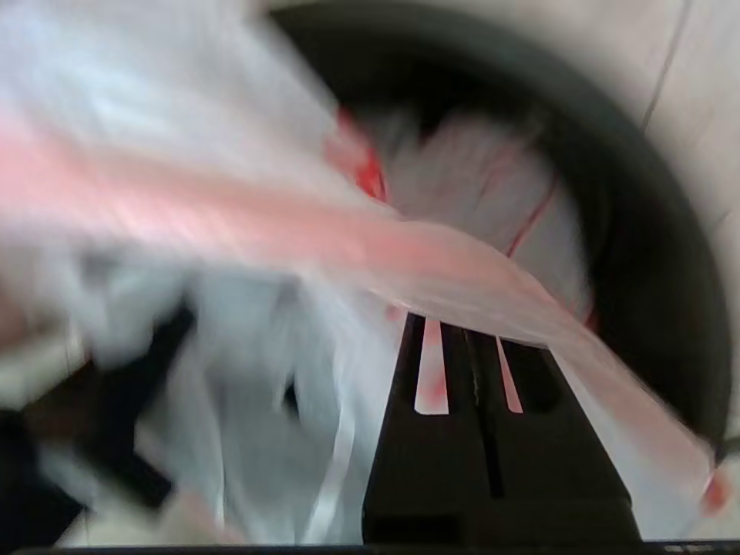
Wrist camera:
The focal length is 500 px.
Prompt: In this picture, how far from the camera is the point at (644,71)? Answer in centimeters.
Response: 33.8 cm

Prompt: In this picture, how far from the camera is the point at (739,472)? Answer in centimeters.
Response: 40.2 cm

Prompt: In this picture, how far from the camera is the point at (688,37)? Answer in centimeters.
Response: 32.1 cm

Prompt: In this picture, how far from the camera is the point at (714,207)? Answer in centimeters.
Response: 34.6 cm

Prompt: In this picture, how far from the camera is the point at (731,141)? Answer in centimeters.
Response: 32.8 cm

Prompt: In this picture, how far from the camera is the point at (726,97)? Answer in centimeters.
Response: 32.2 cm

